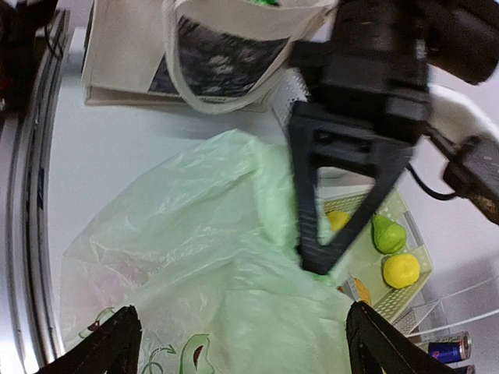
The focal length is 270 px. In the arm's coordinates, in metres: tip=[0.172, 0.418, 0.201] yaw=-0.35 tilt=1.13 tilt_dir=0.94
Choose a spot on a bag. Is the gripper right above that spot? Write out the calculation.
Bag: pixel (217, 51)
Where the gripper would land: (147, 333)
Error right in the image: about -0.006 m (as if seen from straight overhead; perspective puts the point's pixel right of the landing spot)
Error up in the image: about 0.261 m
Image right, in the arm's axes = (cos(yaw), sin(yaw)) = (cos(-0.35), sin(-0.35)) = (0.939, -0.343)
Image up, in the arm's axes = (-sin(yaw), cos(yaw)) = (0.343, 0.939)
Move = error right * image right + error up * image up = -0.006 * (0.939, -0.343) + 0.261 * (0.343, 0.939) = (0.084, 0.247) m
Goal = tip + move = (0.172, 0.418) + (0.084, 0.247) = (0.256, 0.665) m
Distance to move = sqrt(0.084^2 + 0.247^2) = 0.261 m
Lined up (within 0.02 m)? 0.261 >= 0.02, so no
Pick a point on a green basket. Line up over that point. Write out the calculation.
Green basket: pixel (362, 260)
Where the gripper would land: (147, 333)
Error right in the image: about 0.375 m
Error up in the image: about 0.130 m
Image right, in the arm's axes = (cos(yaw), sin(yaw)) = (cos(-0.35), sin(-0.35)) = (0.939, -0.343)
Image up, in the arm's axes = (-sin(yaw), cos(yaw)) = (0.343, 0.939)
Move = error right * image right + error up * image up = 0.375 * (0.939, -0.343) + 0.130 * (0.343, 0.939) = (0.397, -0.007) m
Goal = tip + move = (0.172, 0.418) + (0.397, -0.007) = (0.569, 0.411) m
Distance to move = sqrt(0.397^2 + (-0.007)^2) = 0.397 m
Already lined up (within 0.02 m)? 0.397 >= 0.02, so no
